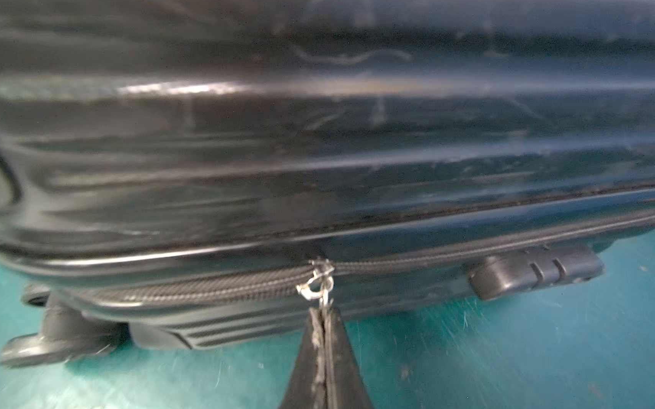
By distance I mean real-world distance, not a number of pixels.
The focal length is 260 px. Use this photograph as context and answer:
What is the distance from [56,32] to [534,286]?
0.634 feet

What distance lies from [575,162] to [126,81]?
0.119 m

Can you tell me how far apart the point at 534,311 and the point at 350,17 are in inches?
10.90

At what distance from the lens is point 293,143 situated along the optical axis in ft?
0.194

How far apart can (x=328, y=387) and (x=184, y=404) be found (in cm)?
15.5

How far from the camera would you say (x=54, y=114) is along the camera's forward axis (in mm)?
47

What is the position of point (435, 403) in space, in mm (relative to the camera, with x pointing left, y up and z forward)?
(-72, -124, 184)

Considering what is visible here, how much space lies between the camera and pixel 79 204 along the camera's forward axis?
57mm

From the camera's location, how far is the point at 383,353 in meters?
0.198

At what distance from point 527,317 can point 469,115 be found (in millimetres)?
238

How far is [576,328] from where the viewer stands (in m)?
0.227

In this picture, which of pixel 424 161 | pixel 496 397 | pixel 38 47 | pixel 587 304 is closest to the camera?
pixel 38 47

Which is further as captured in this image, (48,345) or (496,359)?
(496,359)

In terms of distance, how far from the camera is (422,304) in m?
0.206

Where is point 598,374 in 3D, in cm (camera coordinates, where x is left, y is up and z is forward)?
(-20.0, -11.7, 20.8)

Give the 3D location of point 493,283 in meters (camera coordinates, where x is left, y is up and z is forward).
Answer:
(-0.084, -0.037, 0.138)

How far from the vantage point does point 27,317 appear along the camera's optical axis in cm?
18.1

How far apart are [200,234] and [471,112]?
8.3cm

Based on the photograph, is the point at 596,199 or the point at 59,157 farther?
the point at 596,199

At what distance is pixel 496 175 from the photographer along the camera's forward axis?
7.8 cm

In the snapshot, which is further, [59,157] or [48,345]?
[48,345]

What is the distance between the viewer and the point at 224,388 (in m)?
0.174

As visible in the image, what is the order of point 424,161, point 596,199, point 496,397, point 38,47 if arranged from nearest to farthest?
point 38,47, point 424,161, point 596,199, point 496,397
